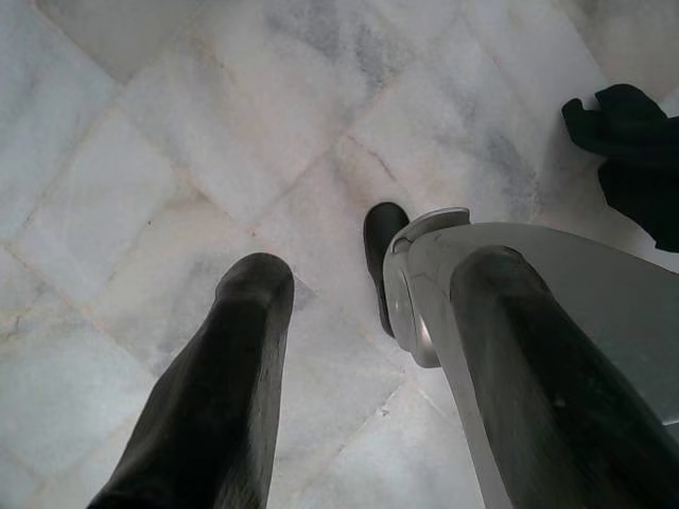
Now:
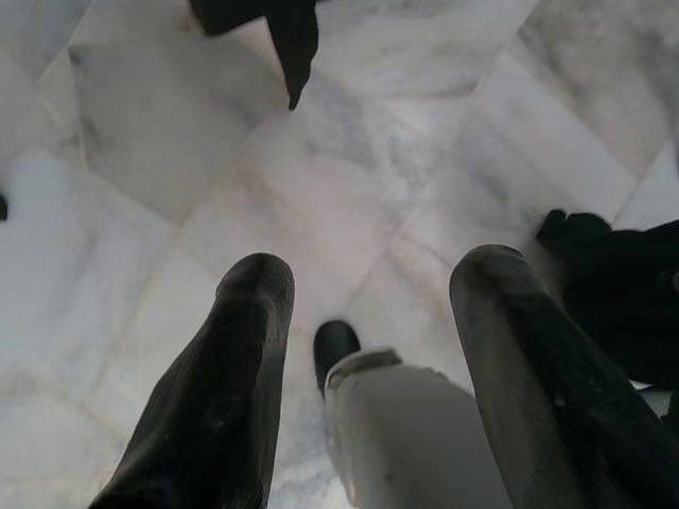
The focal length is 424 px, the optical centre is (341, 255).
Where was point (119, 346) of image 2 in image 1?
[49, 195]
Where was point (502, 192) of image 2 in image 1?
[471, 110]
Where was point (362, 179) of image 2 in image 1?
[319, 68]
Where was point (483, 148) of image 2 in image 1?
[461, 57]
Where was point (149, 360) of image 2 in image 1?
[76, 214]
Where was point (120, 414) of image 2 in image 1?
[43, 259]
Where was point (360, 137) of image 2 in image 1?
[327, 20]
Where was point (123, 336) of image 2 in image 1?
[54, 187]
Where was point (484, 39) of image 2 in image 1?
out of view
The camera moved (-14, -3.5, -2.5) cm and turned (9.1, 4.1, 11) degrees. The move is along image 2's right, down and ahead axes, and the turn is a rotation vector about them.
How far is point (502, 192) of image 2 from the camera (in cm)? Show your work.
Same point in image 1: (471, 110)
Lens distortion: small
Corrected for the turn = (471, 110) rotated by (-9.1, -4.1, -11) degrees = (412, 166)
Disparity in x = 412 − 502 = -90 px
Pixels from centre = 412 − 341 = 71 px
Depth = (focal length × move right − pixels from centre × move ahead) / disparity = (424 × (-14) − 71 × (-2.5)) / (-90) = (-5936 − (-177.5)) / (-90) = -5758.5 / (-90) = 64.0 cm
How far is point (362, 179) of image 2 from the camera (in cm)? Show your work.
Same point in image 1: (319, 68)
Lens distortion: small
Corrected for the turn = (319, 68) rotated by (-9.1, -4.1, -11) degrees = (263, 152)
Disparity in x = 263 − 362 = -99 px
Pixels from centre = 263 − 341 = -78 px
Depth = (focal length × move right − pixels from centre × move ahead) / disparity = (424 × (-14) − (-78) × (-2.5)) / (-99) = (-5936 − 195) / (-99) = -6131 / (-99) = 61.9 cm
